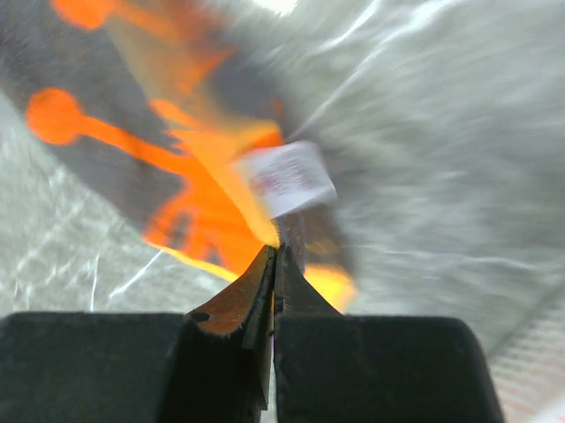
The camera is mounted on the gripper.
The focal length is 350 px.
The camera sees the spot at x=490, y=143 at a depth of 22.7 centimetres.
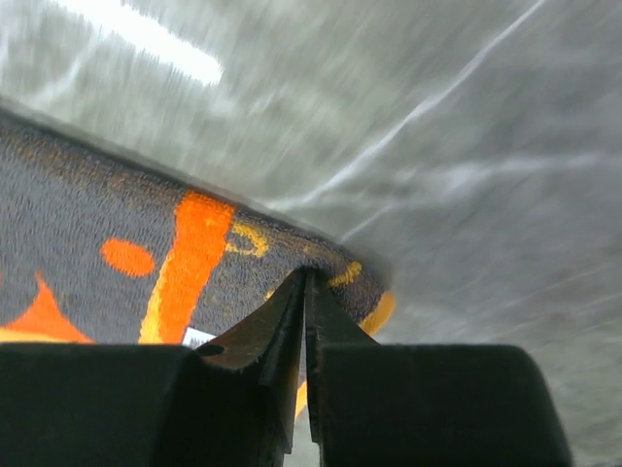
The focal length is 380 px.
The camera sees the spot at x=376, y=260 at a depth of 14.3 centimetres.
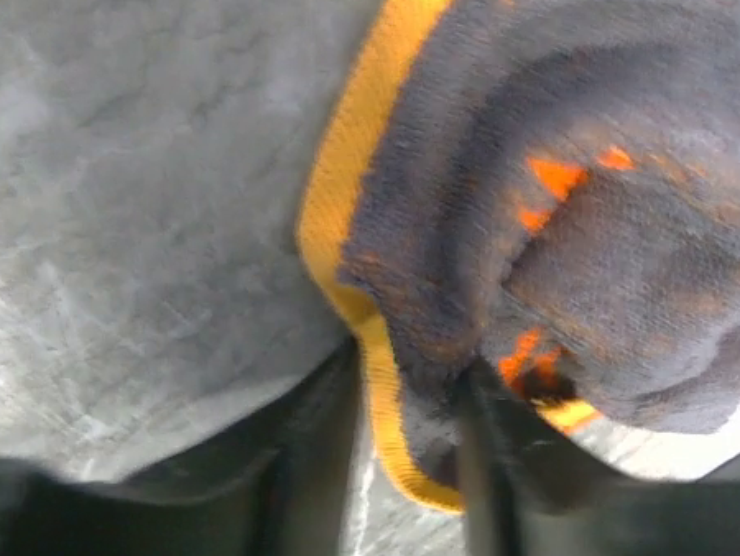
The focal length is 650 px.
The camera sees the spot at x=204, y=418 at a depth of 14.3 centimetres.
